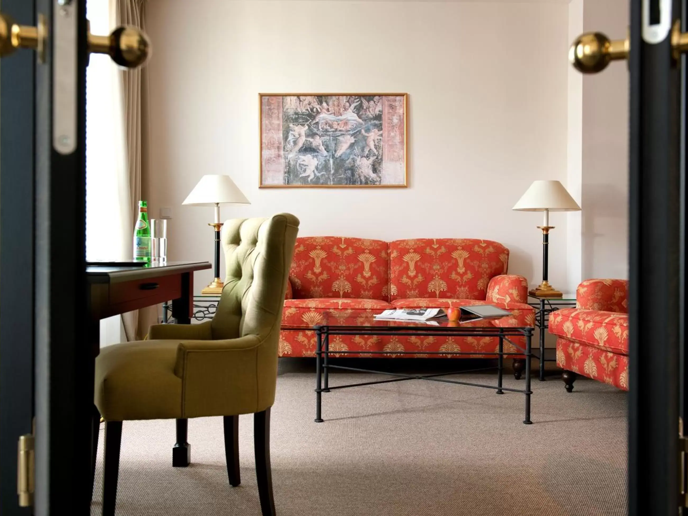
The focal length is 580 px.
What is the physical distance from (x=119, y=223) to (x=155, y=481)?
7.79 ft

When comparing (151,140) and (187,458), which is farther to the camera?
(151,140)

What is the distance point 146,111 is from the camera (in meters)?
4.55

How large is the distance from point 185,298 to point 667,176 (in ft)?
6.24

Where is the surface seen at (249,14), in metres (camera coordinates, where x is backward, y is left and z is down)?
(-4.68, 0.75, -1.95)

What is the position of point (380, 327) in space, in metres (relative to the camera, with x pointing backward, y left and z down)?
(-2.77, -0.17, 0.33)

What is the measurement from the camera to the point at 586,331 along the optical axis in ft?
10.1

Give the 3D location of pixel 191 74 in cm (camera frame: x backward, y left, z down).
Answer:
(-470, 122, -147)

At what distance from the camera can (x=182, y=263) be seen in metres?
2.24

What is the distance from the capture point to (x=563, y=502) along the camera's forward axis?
184 cm

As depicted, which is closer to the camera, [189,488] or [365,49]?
[189,488]

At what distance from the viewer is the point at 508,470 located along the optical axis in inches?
83.8

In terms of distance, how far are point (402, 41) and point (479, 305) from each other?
7.95ft

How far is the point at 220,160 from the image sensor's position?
4714 mm

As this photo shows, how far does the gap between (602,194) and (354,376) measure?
2353 mm

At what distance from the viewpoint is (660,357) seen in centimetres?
63

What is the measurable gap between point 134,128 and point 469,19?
8.99ft

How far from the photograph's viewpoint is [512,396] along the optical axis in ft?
10.6

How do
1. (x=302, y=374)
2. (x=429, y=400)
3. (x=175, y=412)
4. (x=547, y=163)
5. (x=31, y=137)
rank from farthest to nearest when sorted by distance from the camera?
(x=547, y=163) > (x=302, y=374) > (x=429, y=400) > (x=175, y=412) > (x=31, y=137)

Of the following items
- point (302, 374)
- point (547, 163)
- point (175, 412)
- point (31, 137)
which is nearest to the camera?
point (31, 137)

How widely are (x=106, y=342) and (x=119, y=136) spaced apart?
1.40 metres

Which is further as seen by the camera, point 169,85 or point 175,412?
point 169,85

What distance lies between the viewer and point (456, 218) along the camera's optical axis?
4.69 m
